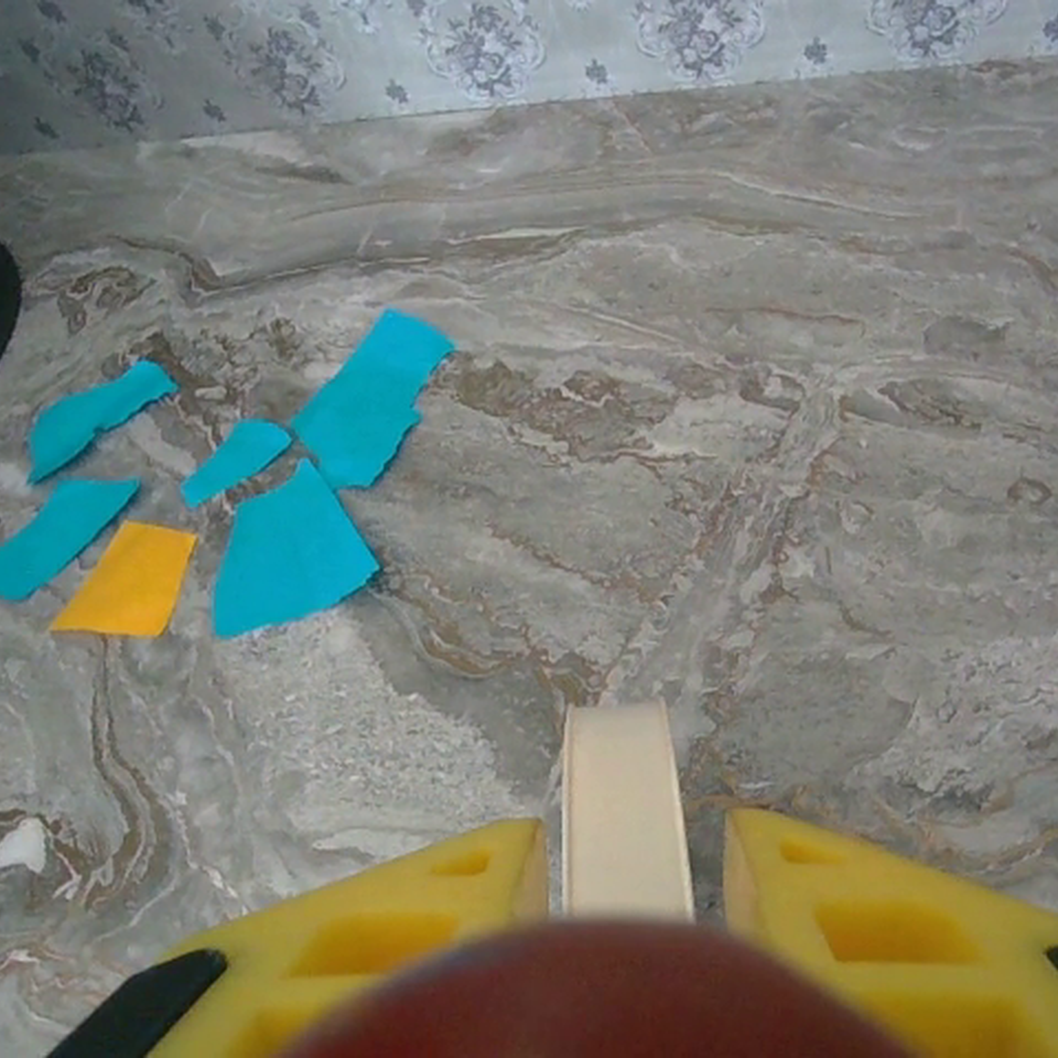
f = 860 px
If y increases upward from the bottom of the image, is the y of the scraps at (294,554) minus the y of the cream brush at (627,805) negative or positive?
Positive

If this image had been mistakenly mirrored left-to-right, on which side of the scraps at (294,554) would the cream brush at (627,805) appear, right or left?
Left

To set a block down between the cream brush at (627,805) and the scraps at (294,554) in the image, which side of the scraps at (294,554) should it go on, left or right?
Right

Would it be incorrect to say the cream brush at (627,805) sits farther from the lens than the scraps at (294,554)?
Yes

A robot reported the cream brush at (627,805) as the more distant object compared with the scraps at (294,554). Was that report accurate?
No

